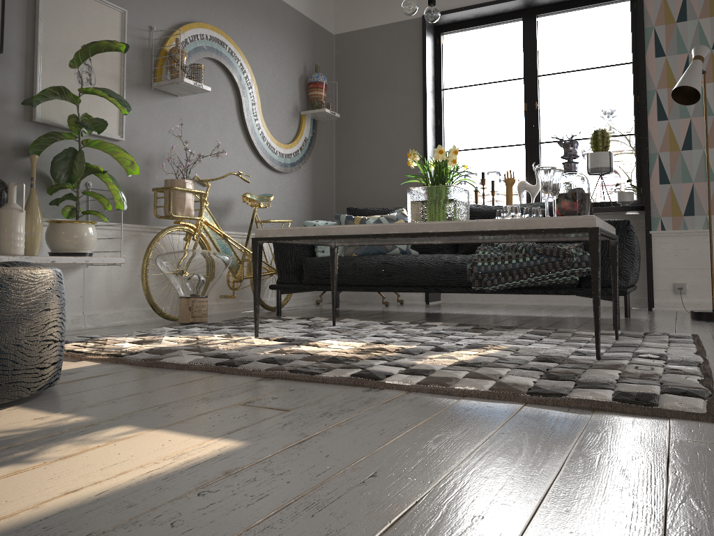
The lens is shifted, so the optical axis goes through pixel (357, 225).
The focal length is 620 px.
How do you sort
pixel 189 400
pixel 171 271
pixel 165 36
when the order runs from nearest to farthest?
pixel 189 400 → pixel 171 271 → pixel 165 36

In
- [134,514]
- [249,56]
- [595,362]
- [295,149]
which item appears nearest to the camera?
[134,514]

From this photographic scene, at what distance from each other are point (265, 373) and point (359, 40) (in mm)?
4665

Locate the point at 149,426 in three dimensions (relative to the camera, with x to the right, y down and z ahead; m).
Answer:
(-0.44, 0.43, 1.31)

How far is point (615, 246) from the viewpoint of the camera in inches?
106

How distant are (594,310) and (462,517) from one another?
1426 millimetres

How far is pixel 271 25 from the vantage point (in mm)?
5154

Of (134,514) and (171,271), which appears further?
(171,271)

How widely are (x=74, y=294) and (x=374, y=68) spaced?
355cm

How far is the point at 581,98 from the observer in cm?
3467

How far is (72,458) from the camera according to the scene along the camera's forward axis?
1.09m

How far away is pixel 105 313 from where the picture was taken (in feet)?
11.7

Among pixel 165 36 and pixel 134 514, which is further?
pixel 165 36

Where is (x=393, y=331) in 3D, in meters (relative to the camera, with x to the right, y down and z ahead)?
(0.18, 0.52, 3.05)

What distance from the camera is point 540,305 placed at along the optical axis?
17.3 ft

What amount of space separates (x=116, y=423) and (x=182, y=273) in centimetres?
219

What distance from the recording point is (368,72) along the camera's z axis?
590 cm

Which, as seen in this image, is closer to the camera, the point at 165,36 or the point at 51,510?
the point at 51,510

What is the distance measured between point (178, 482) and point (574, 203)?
210 cm

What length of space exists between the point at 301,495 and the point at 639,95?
4.91 m

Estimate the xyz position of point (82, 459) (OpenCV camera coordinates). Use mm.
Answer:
(-482, 410, 1083)

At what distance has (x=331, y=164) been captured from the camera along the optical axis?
19.6 ft

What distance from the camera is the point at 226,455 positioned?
110 cm
